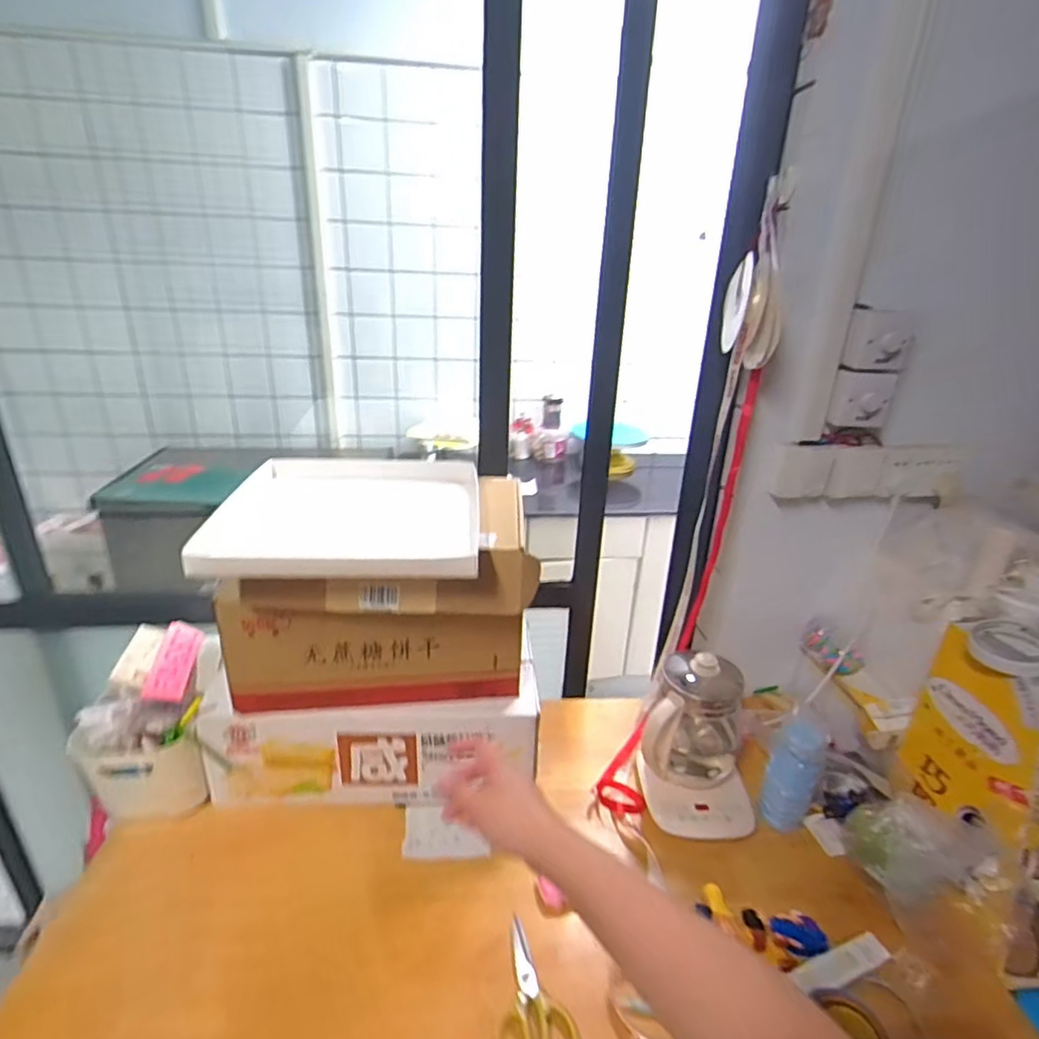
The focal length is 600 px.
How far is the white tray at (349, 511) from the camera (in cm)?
83.2
